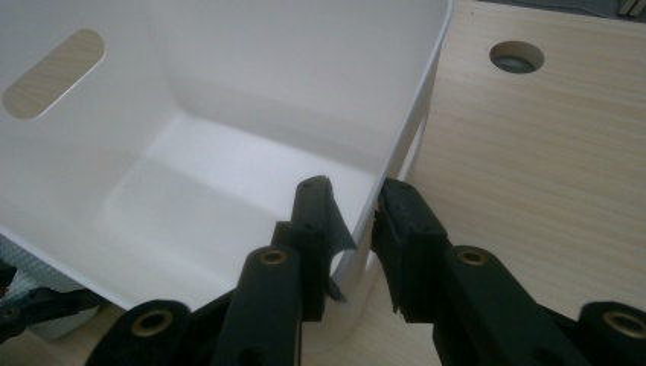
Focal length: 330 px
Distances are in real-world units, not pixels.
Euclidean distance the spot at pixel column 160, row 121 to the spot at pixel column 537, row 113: 13.4 inches
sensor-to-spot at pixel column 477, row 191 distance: 10.1 inches
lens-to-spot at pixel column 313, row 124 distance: 11.1 inches
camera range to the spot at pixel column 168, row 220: 10.7 inches
